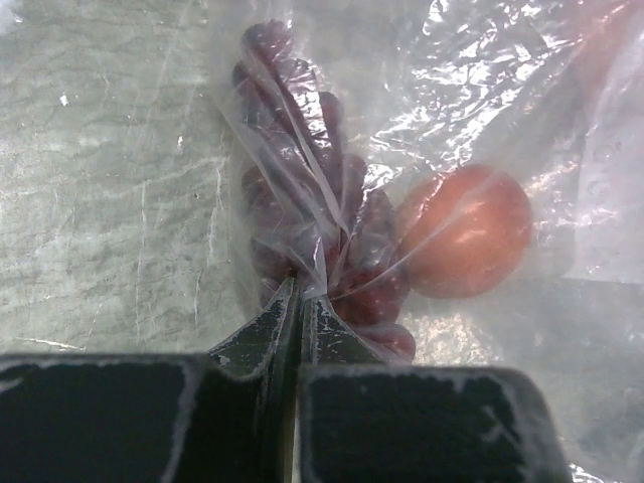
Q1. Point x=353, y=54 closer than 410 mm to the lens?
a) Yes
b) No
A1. a

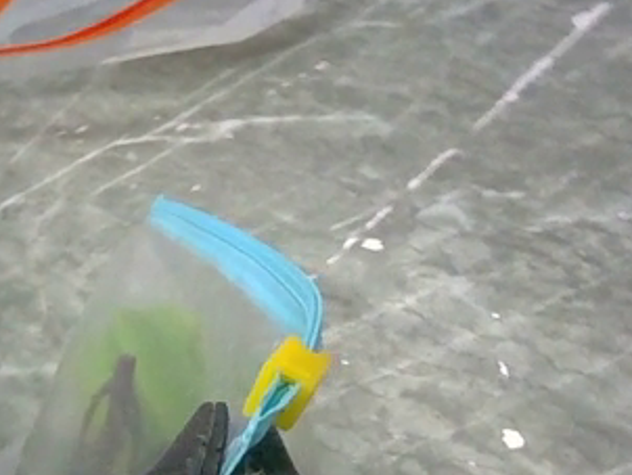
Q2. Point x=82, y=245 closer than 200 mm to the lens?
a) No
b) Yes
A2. a

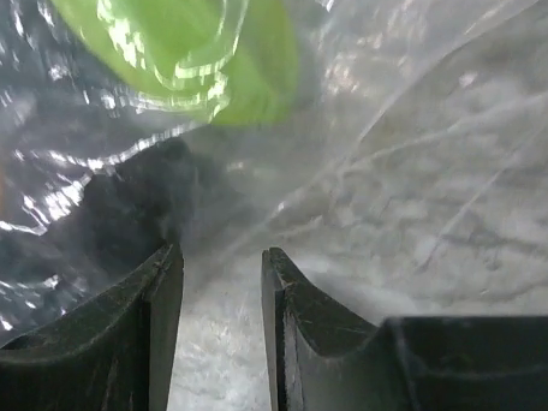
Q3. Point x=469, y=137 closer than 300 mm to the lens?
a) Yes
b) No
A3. a

